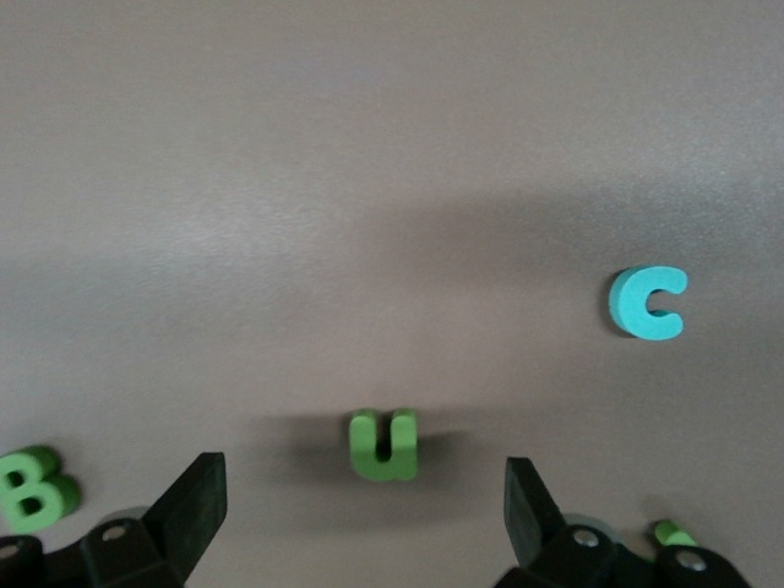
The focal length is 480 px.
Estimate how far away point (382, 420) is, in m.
0.175
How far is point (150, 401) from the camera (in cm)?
18.0
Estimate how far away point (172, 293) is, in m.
0.174
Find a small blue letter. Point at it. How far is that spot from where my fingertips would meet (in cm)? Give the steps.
Where the fingertips would meet: at (366, 478), depth ≈ 16.4 cm
Small blue letter: at (635, 284), depth ≈ 15.6 cm
Forward = object depth - fingertip depth = 15.6 - 16.4 = -0.8 cm
Right of the fingertips ≈ 8.9 cm
Down from the fingertips ≈ -6.7 cm
Straight-line distance = √(forward² + right² + down²) = √((-0.8)² + 8.9² + (-6.7)²) = 11.2 cm
